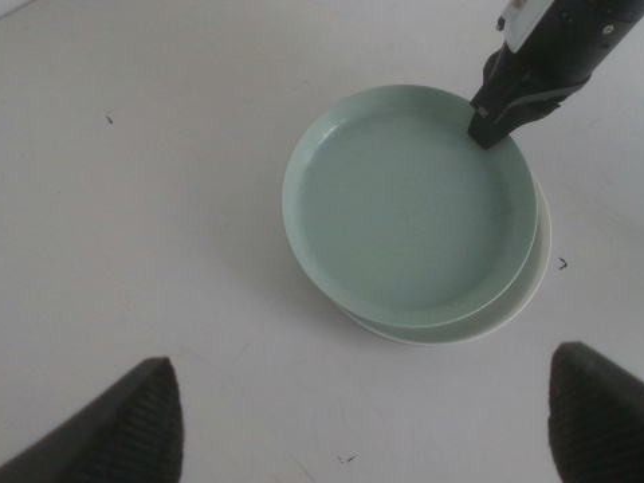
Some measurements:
Question: How far off is pixel 605,252 from whoever took this picture, in centimetres? Answer in JSON.
Answer: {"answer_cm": 45.6}

Question: The mint bowl at pixel 399,201 closer than 30 centimetres to the lens? Answer in JSON.
Answer: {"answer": false}

Question: I'm trying to tell which is farther from the camera, the white bowl at pixel 534,269 or pixel 48,201. Answer in JSON.
Answer: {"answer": "pixel 48,201"}

